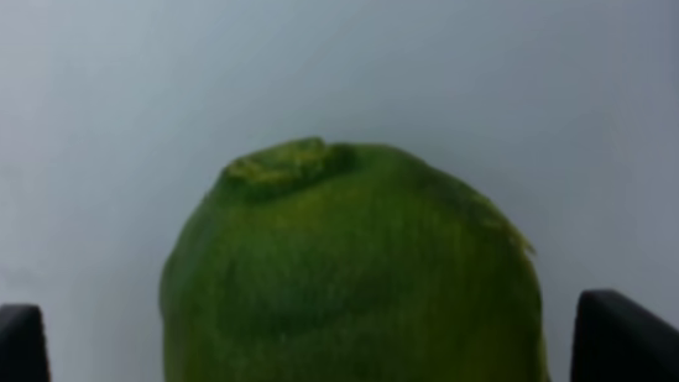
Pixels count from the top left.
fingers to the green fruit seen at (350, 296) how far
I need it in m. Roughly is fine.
Close to 0.01m.
